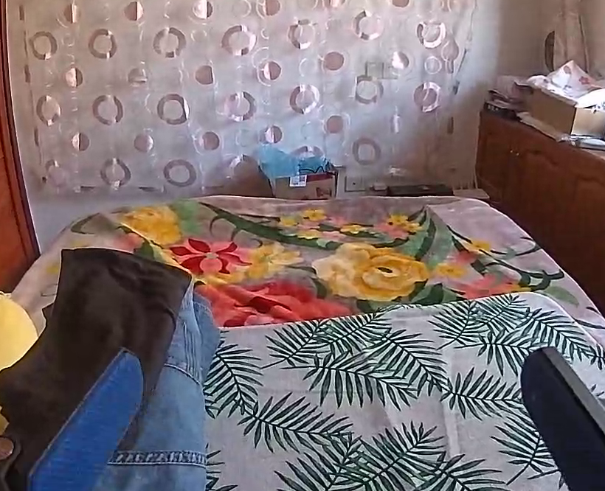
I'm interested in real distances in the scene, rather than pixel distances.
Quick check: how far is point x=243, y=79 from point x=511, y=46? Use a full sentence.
Taking depth into account, point x=243, y=79 and point x=511, y=46 are 4.8 feet apart.
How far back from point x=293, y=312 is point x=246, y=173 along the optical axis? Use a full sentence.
Behind point x=293, y=312, at a greater camera distance, sits point x=246, y=173, by 3.9 feet.
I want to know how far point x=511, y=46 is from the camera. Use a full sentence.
Point x=511, y=46 sits 7.0 feet from the camera.
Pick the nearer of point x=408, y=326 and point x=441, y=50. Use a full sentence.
Of point x=408, y=326 and point x=441, y=50, the shallower in depth is point x=408, y=326.
